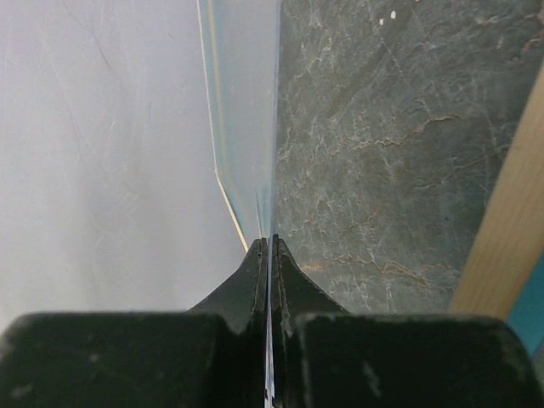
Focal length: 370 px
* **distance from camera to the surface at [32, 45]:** 50.2 centimeters
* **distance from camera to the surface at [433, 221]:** 13.1 centimeters
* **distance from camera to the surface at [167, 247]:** 58.3 centimeters
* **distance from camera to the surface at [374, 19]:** 14.0 centimeters
